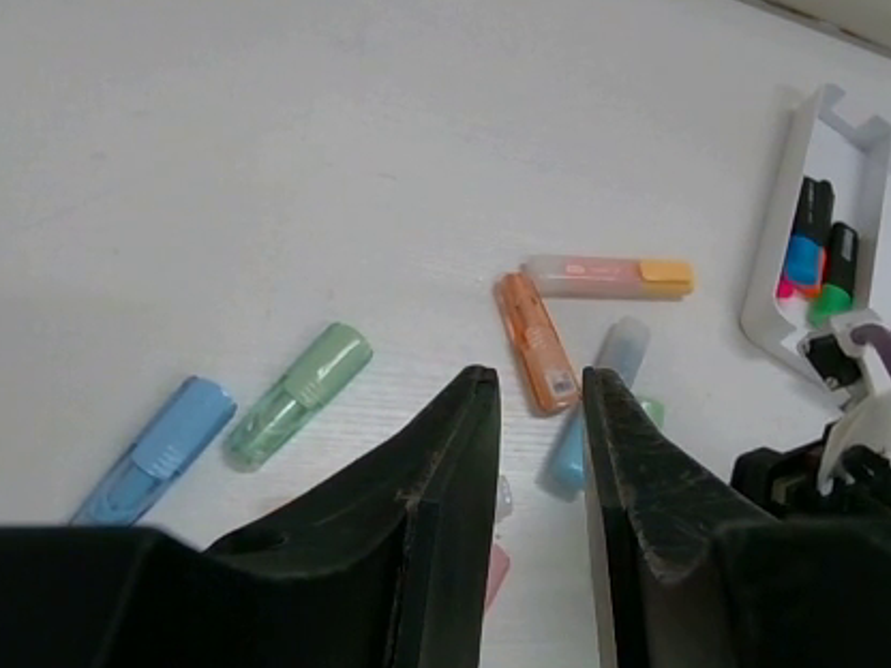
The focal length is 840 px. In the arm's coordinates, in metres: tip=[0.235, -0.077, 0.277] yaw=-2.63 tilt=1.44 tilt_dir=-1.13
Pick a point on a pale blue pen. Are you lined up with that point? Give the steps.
Pale blue pen: at (624, 345)
Spot straight below the gripper: (278, 618)
Error right in the picture ≈ 0.176 m
Error up in the picture ≈ 0.168 m
Picture right, in the arm's axes = (cos(yaw), sin(yaw)) = (cos(-2.63), sin(-2.63)) = (-0.872, -0.490)
Picture up, in the arm's axes = (-sin(yaw), cos(yaw)) = (0.490, -0.872)
Move = error right * picture right + error up * picture up = 0.176 * (-0.872, -0.490) + 0.168 * (0.490, -0.872) = (-0.071, -0.233) m
Goal = tip + move = (0.235, -0.077) + (-0.071, -0.233) = (0.164, -0.310) m
Distance to move = sqrt((-0.071)^2 + (-0.233)^2) = 0.244 m
Lined up (within 0.02 m)? 0.244 >= 0.02, so no
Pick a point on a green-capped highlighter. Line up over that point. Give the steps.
Green-capped highlighter: at (339, 354)
Spot straight below the gripper: (278, 618)
Error right in the picture ≈ 0.007 m
Error up in the picture ≈ 0.123 m
Picture right, in the arm's axes = (cos(yaw), sin(yaw)) = (cos(-2.63), sin(-2.63)) = (-0.872, -0.490)
Picture up, in the arm's axes = (-sin(yaw), cos(yaw)) = (0.490, -0.872)
Move = error right * picture right + error up * picture up = 0.007 * (-0.872, -0.490) + 0.123 * (0.490, -0.872) = (0.054, -0.111) m
Goal = tip + move = (0.235, -0.077) + (0.054, -0.111) = (0.289, -0.188) m
Distance to move = sqrt(0.054^2 + (-0.111)^2) = 0.123 m
Lined up before moving (within 0.02 m)? 0.123 >= 0.02, so no
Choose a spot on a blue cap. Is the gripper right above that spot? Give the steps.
Blue cap: at (202, 407)
Spot straight below the gripper: (278, 618)
Error right in the picture ≈ -0.049 m
Error up in the picture ≈ 0.085 m
Picture right, in the arm's axes = (cos(yaw), sin(yaw)) = (cos(-2.63), sin(-2.63)) = (-0.872, -0.490)
Picture up, in the arm's axes = (-sin(yaw), cos(yaw)) = (0.490, -0.872)
Move = error right * picture right + error up * picture up = -0.049 * (-0.872, -0.490) + 0.085 * (0.490, -0.872) = (0.084, -0.050) m
Goal = tip + move = (0.235, -0.077) + (0.084, -0.050) = (0.319, -0.127) m
Distance to move = sqrt(0.084^2 + (-0.050)^2) = 0.098 m
Lined up (within 0.02 m)? 0.098 >= 0.02, so no
